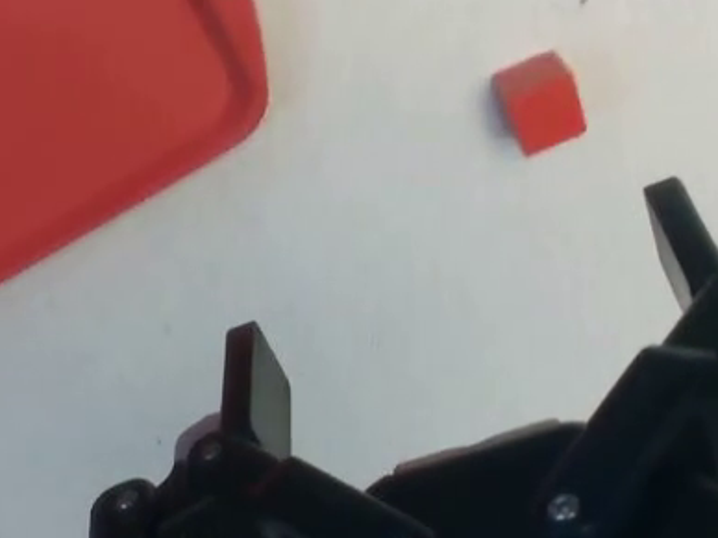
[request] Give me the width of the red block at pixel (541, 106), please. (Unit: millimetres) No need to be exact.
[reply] 31mm
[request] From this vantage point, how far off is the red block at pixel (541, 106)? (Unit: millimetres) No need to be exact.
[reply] 480mm
